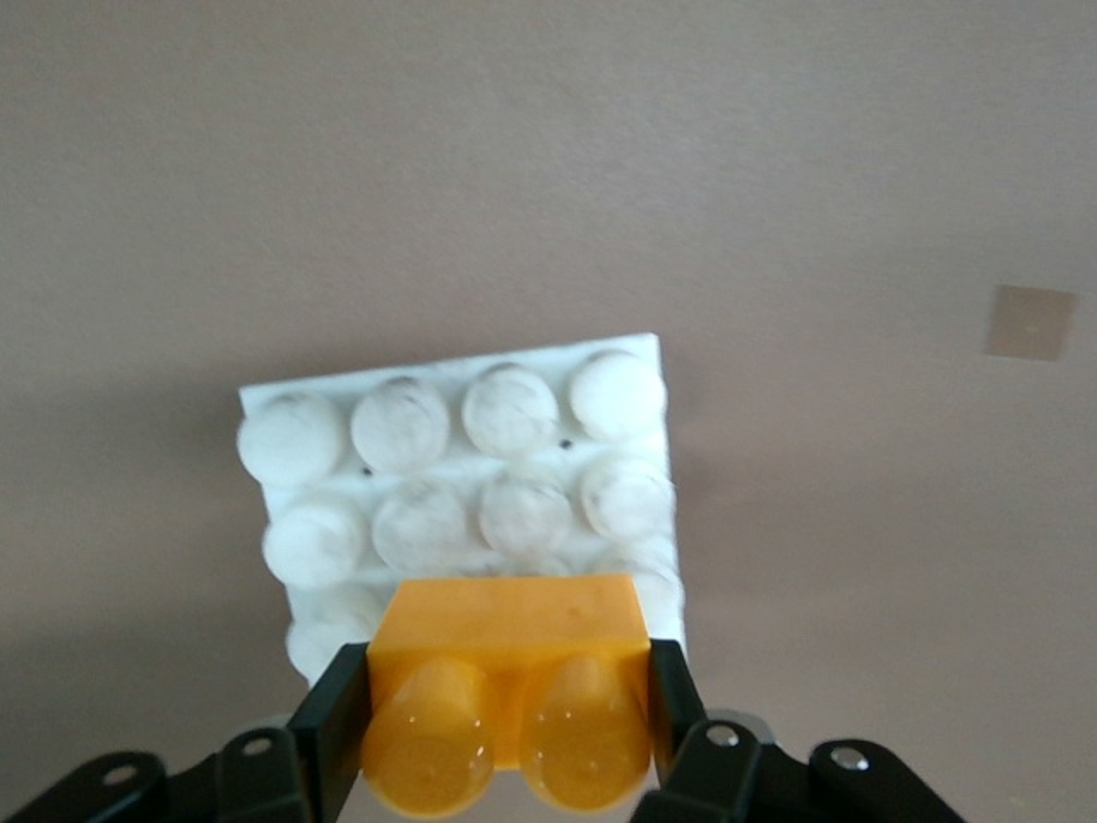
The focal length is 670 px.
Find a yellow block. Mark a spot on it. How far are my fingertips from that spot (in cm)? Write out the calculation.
Where the fingertips would meet: at (512, 670), depth ≈ 16.4 cm
Yellow block: at (497, 672), depth ≈ 14.1 cm
Ahead = object depth - fingertip depth = 14.1 - 16.4 = -2.3 cm
Right of the fingertips ≈ -0.2 cm
Down from the fingertips ≈ -0.8 cm
Total distance = √(ahead² + right² + down²) = √((-2.3)² + (-0.2)² + (-0.8)²) = 2.4 cm
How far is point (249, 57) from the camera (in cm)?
18.5
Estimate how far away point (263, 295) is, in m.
0.199
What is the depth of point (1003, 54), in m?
0.200
